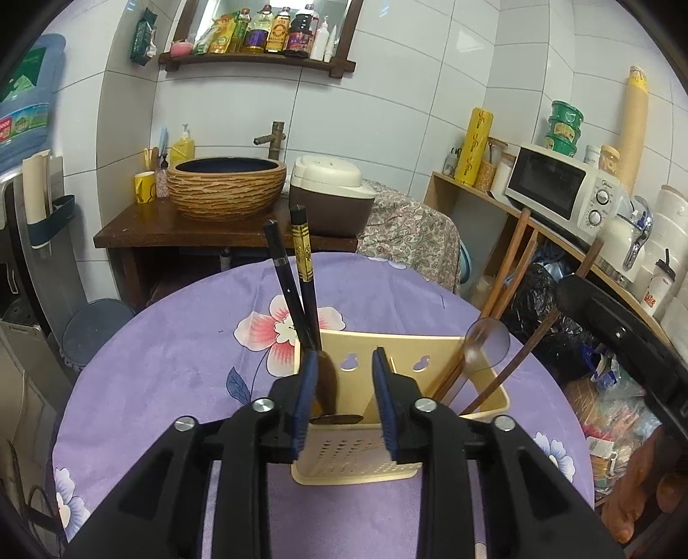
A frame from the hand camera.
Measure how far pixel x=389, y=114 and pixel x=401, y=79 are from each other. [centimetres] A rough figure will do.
18 centimetres.
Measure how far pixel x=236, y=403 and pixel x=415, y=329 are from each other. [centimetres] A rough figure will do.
30 centimetres.
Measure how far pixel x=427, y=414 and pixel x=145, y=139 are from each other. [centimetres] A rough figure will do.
117 centimetres.
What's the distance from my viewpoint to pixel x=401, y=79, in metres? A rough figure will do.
0.84 metres.
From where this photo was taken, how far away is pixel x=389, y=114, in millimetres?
932 millimetres.
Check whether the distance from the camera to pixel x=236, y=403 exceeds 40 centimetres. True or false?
False.
